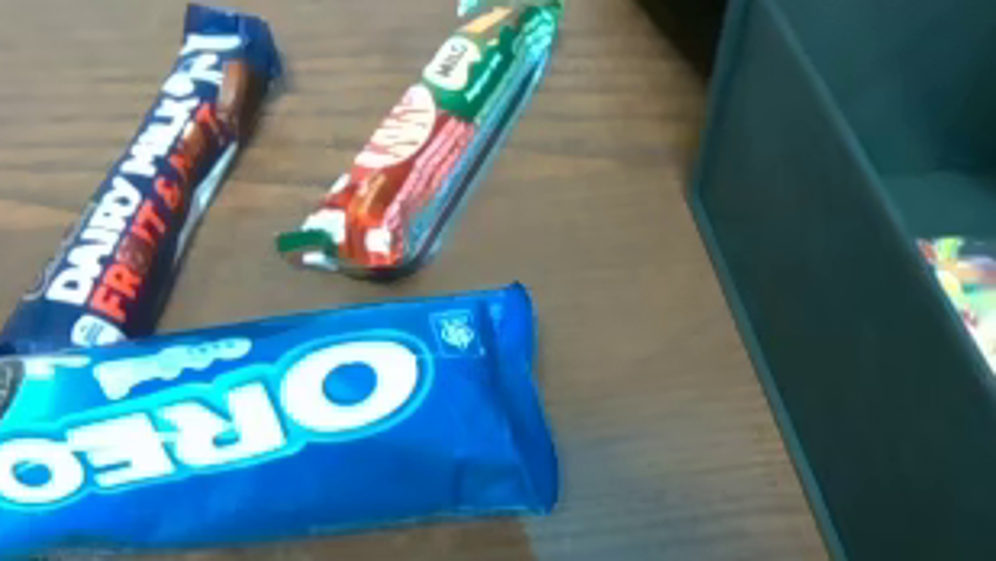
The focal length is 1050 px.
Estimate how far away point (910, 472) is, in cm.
21.0
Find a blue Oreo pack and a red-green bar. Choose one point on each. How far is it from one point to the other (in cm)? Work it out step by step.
Blue Oreo pack: pixel (95, 440), depth ≈ 20.8 cm
Red-green bar: pixel (433, 140), depth ≈ 29.9 cm
Offset across the image ≈ 9.0 cm
Depth offset = 29.9 - 20.8 = 9.1 cm
Distance = √(offset across the image² + depth offset²) = √(9.0² + 9.1²) = 12.8 cm
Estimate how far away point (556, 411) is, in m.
0.268
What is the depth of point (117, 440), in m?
0.209
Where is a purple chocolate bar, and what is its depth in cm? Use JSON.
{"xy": [146, 195], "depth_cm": 27.5}
